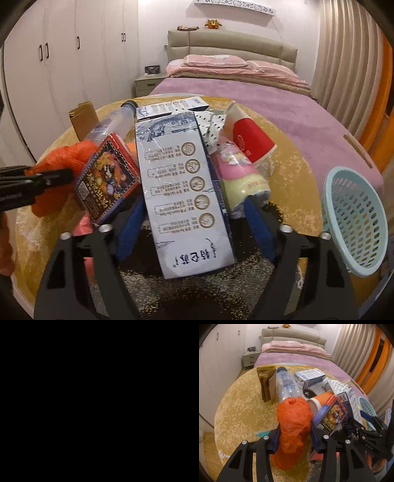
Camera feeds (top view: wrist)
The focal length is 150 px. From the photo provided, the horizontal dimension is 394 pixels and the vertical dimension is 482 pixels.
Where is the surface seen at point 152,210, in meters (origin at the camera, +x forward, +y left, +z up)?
(0.102, 0.032, -0.036)

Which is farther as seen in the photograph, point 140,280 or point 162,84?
point 162,84

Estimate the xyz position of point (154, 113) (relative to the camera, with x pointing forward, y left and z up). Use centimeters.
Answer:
(24.0, 7.2, 7.9)

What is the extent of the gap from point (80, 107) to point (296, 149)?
15.07 inches

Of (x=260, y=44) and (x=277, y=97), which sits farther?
(x=260, y=44)

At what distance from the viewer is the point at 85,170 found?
134 mm

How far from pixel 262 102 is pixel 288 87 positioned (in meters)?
0.805

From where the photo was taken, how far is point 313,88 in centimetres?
179.8

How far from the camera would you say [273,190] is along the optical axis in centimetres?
17.0

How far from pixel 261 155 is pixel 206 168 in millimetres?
76

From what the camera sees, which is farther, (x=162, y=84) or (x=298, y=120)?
(x=162, y=84)

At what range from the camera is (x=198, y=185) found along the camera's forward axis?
0.112m

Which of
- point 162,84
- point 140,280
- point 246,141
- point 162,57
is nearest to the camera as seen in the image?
point 140,280

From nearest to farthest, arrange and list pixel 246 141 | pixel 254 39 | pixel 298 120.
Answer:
pixel 246 141 < pixel 298 120 < pixel 254 39

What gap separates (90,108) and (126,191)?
0.637 ft

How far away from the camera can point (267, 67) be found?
1.321 metres

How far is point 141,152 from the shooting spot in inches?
4.55

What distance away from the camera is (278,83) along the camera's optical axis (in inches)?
52.29

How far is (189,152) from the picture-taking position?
4.68 inches

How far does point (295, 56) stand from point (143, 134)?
2.567 metres

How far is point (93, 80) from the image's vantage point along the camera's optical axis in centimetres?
103.5

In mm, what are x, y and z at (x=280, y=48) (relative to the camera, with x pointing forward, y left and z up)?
(1486, -1204, 1617)

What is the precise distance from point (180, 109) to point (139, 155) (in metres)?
0.157
